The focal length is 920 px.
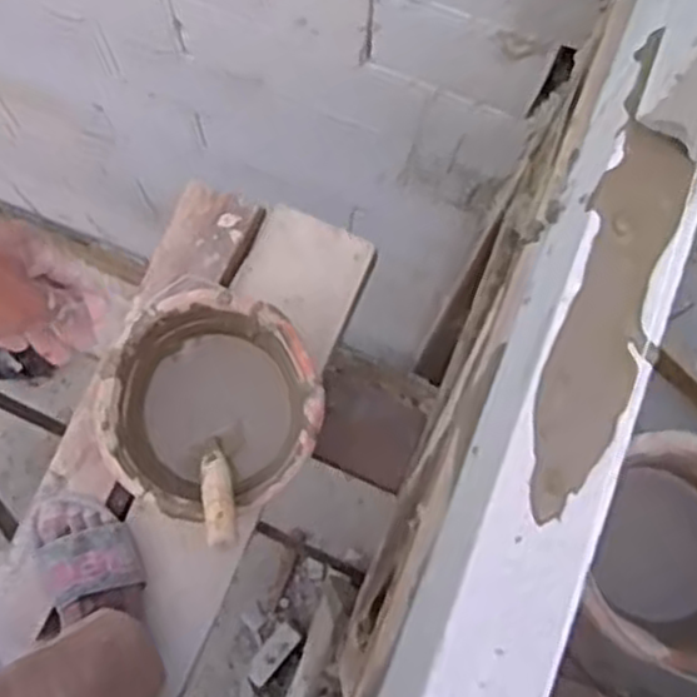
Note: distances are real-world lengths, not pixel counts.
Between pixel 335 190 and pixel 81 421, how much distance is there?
2.923ft

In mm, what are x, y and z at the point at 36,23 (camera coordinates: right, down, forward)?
(-616, -643, 1741)

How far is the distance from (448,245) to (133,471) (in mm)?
1062

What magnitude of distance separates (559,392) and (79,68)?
1582 millimetres

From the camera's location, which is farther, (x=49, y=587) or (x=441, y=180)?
(x=441, y=180)

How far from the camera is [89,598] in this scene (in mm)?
1110

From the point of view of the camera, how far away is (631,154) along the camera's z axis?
0.681 m

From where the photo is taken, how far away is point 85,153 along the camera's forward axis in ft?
7.642

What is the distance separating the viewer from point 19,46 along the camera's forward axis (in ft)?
6.297

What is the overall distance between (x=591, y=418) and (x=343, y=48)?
2.841 ft

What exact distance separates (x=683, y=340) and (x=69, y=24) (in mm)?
1351

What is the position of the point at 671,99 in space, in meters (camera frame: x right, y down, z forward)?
(0.217, -0.169, 0.612)

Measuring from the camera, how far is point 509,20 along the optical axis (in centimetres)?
112.5

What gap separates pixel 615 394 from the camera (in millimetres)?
640

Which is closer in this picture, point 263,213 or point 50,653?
point 50,653

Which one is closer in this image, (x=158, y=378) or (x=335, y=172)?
(x=158, y=378)

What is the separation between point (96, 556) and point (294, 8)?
0.783 metres

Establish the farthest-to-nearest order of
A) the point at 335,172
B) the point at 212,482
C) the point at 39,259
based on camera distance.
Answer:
1. the point at 335,172
2. the point at 212,482
3. the point at 39,259

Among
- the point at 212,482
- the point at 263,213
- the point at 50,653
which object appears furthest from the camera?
the point at 263,213

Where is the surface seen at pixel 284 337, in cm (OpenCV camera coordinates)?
(-7.6, -1.6, 109.0)

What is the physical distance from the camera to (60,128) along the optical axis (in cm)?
225.1

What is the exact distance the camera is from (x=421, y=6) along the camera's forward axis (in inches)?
46.14

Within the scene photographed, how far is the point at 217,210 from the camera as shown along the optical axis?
1.266 m
